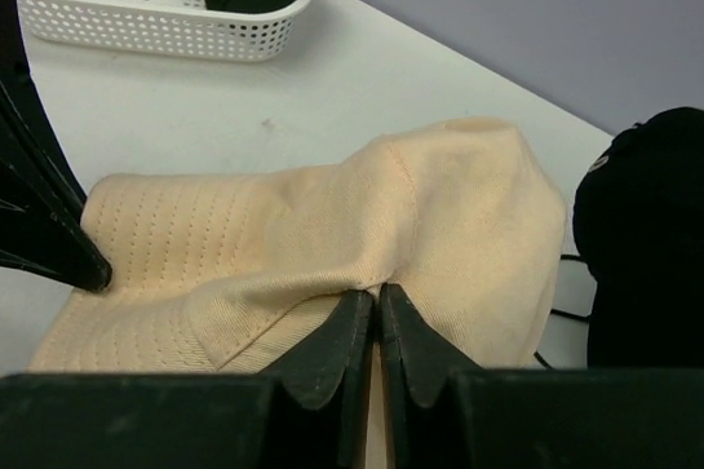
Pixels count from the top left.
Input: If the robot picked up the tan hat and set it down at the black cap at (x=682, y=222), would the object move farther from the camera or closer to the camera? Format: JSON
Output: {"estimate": "farther"}
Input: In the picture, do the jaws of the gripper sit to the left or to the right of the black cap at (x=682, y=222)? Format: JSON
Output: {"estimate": "left"}
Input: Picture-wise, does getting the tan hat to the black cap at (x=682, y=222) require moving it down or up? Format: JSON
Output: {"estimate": "up"}
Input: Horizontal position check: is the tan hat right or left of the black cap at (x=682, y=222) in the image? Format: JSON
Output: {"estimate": "left"}
